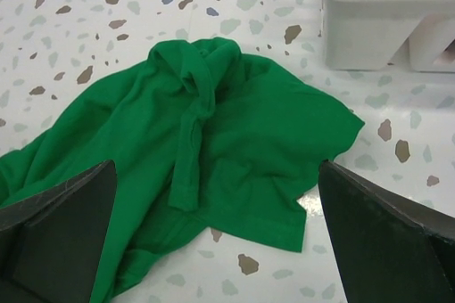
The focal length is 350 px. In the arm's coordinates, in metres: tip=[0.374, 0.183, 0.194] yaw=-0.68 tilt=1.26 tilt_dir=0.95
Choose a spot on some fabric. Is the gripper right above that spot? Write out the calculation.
Fabric: pixel (215, 136)
Where the gripper would land: (253, 220)
Offset right in the image: about -0.026 m
Offset up in the image: about 0.066 m
Image right, in the arm's axes = (cos(yaw), sin(yaw)) = (cos(-0.68), sin(-0.68)) = (0.778, -0.629)
Image up, in the arm's axes = (-sin(yaw), cos(yaw)) = (0.629, 0.778)
Move = offset right * image right + offset up * image up = -0.026 * (0.778, -0.629) + 0.066 * (0.629, 0.778) = (0.021, 0.068) m
New position = tip + move = (0.374, 0.183) + (0.021, 0.068) = (0.395, 0.251) m
Distance to move = sqrt(0.021^2 + 0.068^2) = 0.071 m
Lined up (within 0.02 m)? 0.071 >= 0.02, so no
